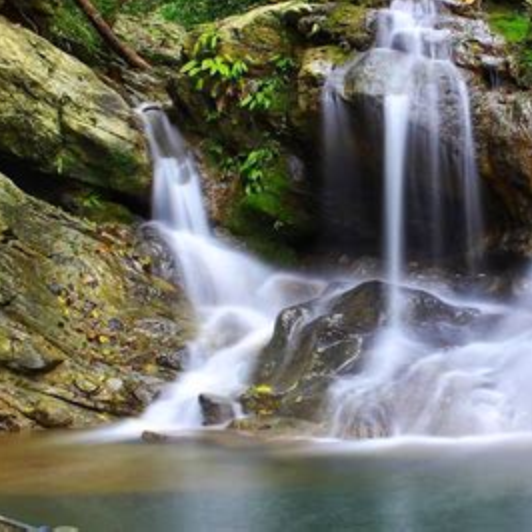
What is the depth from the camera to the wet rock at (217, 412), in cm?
733.6
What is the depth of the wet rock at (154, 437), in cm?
672.9
